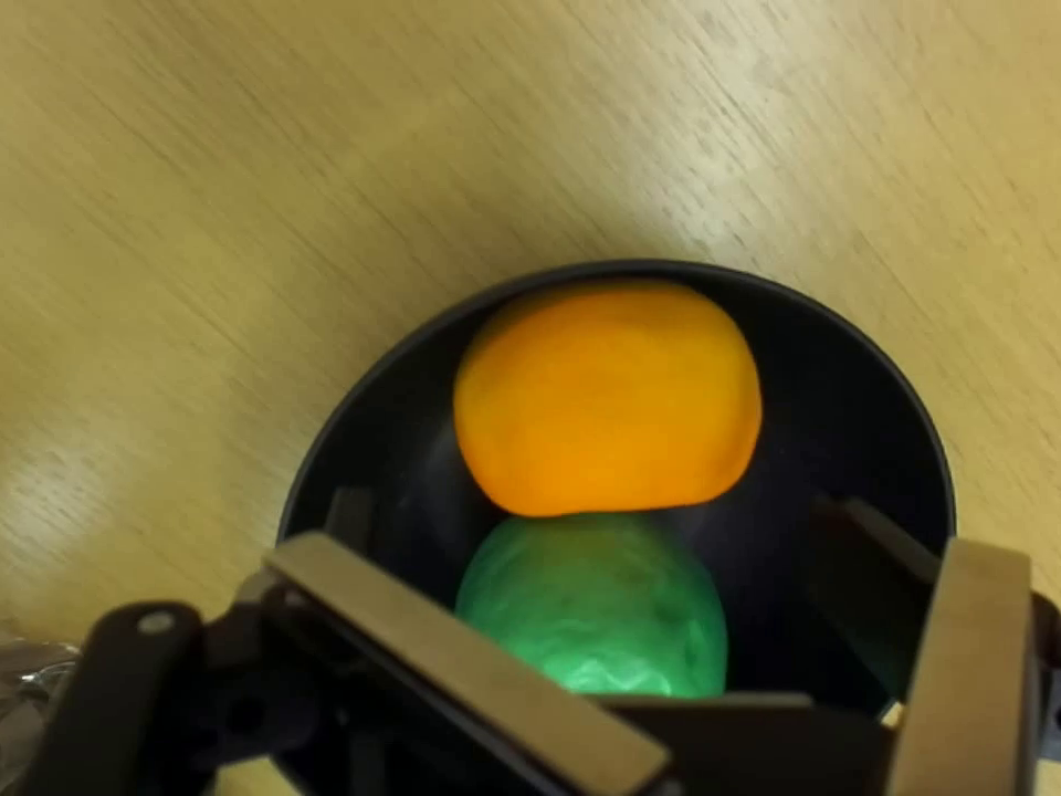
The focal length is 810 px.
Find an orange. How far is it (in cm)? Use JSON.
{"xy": [607, 396], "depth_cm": 19.7}
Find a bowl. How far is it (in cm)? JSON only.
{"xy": [848, 443], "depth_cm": 22.2}
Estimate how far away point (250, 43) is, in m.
0.220
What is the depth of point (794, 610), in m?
0.253
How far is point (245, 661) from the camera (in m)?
0.108
